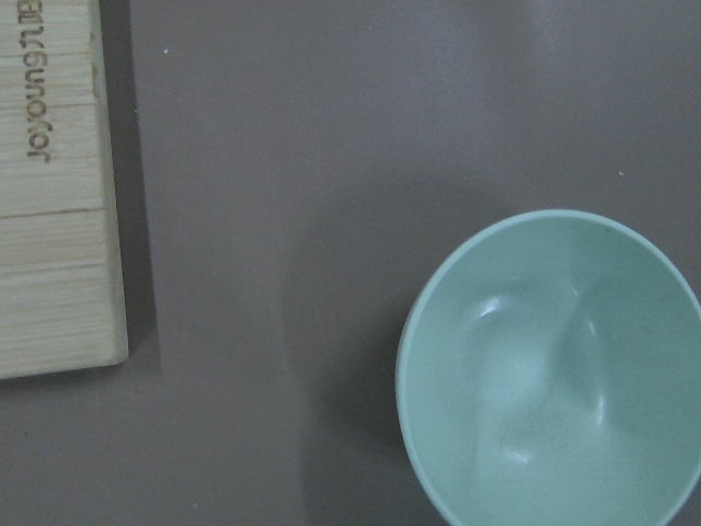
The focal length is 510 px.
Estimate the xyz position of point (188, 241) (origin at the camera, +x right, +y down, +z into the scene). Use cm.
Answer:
(-7.3, -1.1, 23.0)

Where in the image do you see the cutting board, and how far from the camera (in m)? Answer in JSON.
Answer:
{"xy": [54, 220], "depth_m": 0.207}

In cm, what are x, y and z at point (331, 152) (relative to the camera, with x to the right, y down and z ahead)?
(-0.9, -5.4, 24.5)

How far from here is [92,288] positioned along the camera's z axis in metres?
0.21

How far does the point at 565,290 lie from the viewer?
24.0 cm

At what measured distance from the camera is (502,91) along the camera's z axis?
263 mm

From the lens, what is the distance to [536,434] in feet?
0.79

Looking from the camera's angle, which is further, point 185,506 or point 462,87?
point 462,87

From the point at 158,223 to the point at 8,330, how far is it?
0.07 meters

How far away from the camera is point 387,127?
0.824 feet

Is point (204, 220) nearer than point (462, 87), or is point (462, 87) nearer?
point (204, 220)

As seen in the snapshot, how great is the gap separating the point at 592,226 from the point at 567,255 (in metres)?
0.02

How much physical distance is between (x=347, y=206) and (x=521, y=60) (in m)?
0.12

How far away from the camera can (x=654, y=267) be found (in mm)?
219

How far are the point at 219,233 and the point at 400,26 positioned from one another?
138mm

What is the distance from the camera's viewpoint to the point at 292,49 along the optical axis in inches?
9.71

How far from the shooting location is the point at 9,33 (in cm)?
21.1
